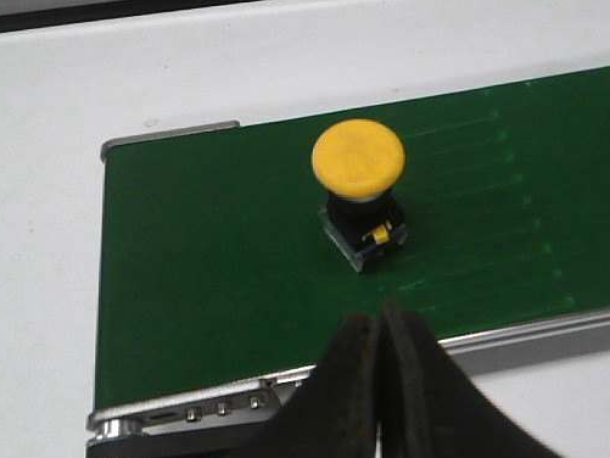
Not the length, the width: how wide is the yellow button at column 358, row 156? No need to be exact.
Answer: Approximately 38 millimeters.
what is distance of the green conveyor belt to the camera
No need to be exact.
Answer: Approximately 321 millimeters.
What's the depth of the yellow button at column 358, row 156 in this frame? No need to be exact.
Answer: Approximately 245 millimeters.
